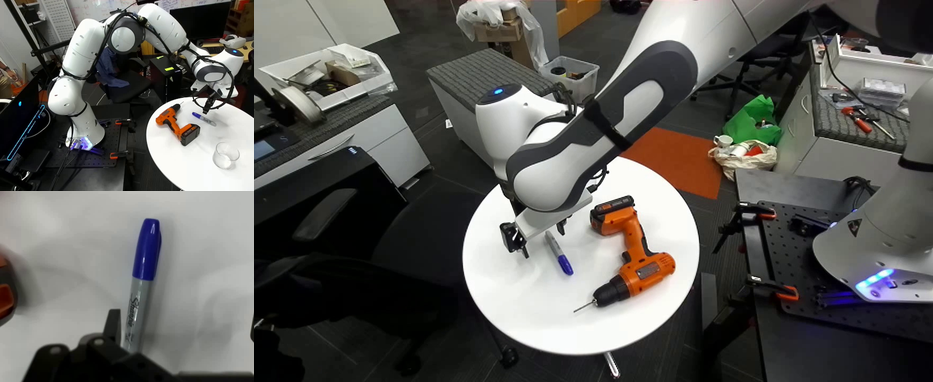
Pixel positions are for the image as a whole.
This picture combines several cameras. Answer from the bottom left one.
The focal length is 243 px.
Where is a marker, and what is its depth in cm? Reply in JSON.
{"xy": [141, 284], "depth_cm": 19.7}
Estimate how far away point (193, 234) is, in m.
0.210
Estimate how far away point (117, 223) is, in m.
0.206
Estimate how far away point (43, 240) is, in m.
0.207
